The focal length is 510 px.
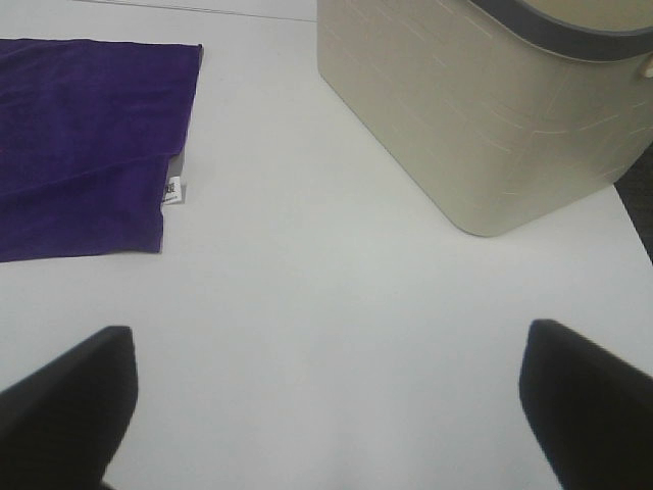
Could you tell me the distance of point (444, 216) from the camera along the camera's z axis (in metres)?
0.463

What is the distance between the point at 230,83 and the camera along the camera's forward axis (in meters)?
0.575

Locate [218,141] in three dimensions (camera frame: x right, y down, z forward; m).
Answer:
(-0.108, -0.087, 0.514)

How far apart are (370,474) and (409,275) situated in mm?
157

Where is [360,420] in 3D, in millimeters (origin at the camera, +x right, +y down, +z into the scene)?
(23, 129, 344)

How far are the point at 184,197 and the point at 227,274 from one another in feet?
0.314

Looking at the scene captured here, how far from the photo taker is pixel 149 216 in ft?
1.460

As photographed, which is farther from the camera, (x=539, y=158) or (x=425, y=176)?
(x=425, y=176)

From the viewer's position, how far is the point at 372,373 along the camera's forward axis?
1.198 feet

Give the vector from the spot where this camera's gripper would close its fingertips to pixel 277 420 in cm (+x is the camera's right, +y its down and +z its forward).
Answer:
(-3.3, 9.7, 22.1)

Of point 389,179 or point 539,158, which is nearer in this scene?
point 539,158

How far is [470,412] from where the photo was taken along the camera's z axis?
1.150 feet

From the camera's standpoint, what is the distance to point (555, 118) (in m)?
0.341

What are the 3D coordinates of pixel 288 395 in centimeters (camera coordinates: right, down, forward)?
(-2.6, 11.6, 35.2)

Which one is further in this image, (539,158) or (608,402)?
(539,158)

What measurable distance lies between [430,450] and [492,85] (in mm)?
245

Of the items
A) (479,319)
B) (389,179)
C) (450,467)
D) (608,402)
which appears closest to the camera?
(608,402)

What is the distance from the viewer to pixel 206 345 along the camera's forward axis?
37.4 cm

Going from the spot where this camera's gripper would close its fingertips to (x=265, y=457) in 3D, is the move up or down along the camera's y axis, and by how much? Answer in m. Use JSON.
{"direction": "down", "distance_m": 0.115}

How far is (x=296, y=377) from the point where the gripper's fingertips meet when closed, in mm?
253

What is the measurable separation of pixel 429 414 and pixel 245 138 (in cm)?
31.6

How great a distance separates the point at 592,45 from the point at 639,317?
0.226 meters

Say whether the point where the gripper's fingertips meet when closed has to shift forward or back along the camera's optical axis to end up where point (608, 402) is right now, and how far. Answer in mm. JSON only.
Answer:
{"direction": "back", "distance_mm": 32}

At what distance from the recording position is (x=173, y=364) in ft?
1.197

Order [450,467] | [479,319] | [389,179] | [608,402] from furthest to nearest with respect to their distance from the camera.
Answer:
[389,179] → [479,319] → [450,467] → [608,402]

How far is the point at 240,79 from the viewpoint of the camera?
22.87 inches

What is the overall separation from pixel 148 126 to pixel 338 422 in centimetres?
34.4
